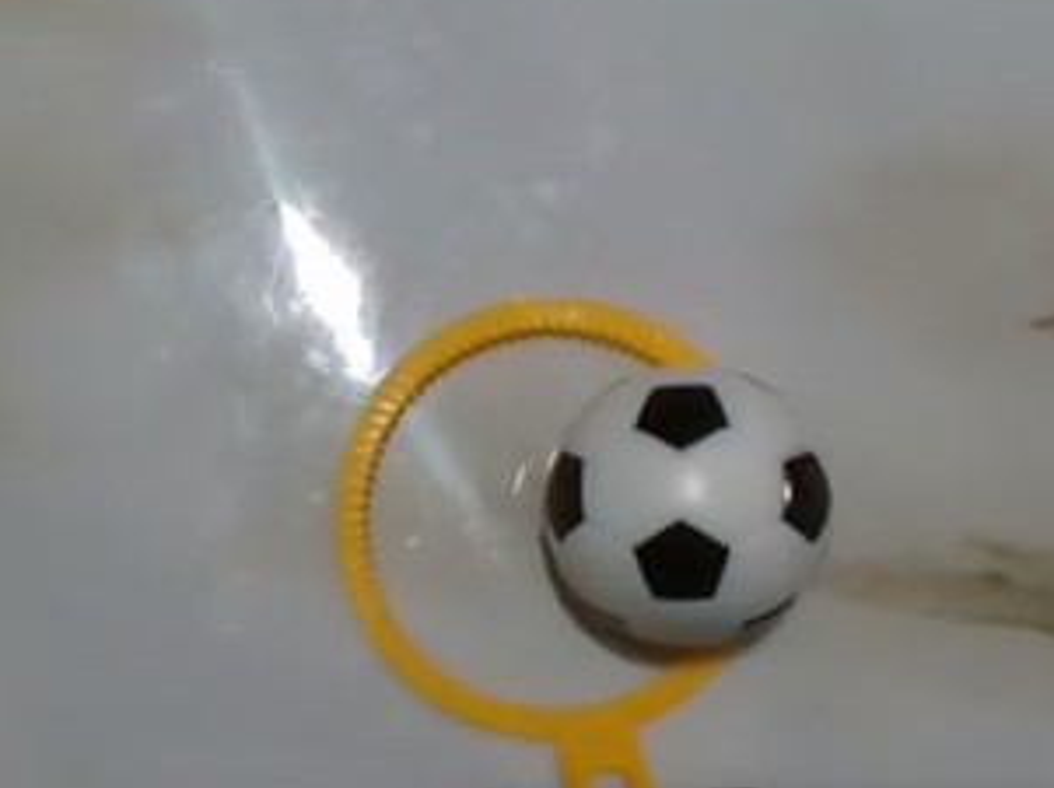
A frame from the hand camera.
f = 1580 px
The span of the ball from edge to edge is 3.4 cm.
